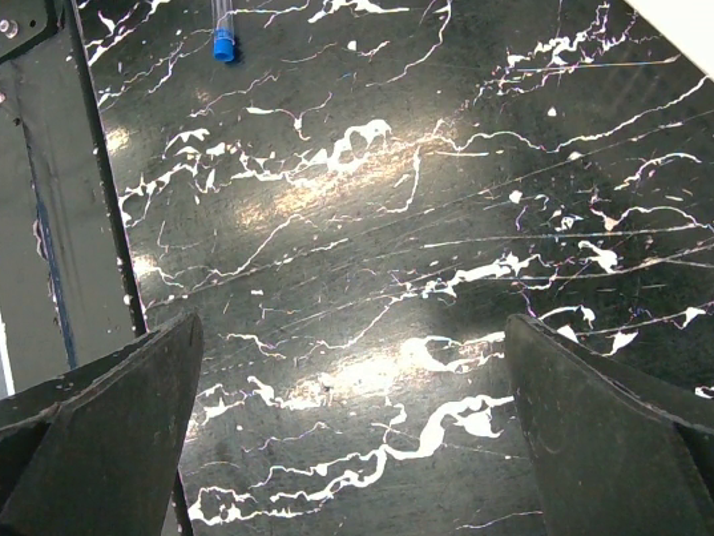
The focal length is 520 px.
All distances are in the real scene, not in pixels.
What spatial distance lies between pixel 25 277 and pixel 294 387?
235 mm

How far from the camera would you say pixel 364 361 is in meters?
0.306

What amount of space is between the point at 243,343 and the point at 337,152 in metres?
0.134

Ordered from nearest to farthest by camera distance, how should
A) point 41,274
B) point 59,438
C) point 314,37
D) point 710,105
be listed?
point 59,438
point 710,105
point 314,37
point 41,274

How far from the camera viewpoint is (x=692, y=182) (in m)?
0.254

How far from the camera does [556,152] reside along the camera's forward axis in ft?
0.903

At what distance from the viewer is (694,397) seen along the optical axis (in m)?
0.086

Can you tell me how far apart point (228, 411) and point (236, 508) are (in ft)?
0.199

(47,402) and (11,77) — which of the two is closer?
(47,402)

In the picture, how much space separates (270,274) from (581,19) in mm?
229

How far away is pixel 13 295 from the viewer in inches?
15.60

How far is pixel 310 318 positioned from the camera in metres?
0.318

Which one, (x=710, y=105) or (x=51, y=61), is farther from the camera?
(x=51, y=61)

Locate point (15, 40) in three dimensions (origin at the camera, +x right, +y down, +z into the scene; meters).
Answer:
(-0.268, -0.178, 0.401)

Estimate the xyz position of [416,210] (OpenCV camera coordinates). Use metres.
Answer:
(0.034, -0.033, 0.299)

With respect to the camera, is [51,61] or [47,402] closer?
[47,402]

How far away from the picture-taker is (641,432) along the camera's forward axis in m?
0.078

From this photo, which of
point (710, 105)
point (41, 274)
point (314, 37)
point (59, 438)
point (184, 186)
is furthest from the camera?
point (41, 274)

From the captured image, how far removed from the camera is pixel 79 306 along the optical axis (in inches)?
14.78

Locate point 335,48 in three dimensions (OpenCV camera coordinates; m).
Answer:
(-0.013, -0.136, 0.320)

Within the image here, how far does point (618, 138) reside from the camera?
265mm

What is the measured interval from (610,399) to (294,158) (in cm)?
26.9

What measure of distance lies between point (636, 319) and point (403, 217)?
133 millimetres
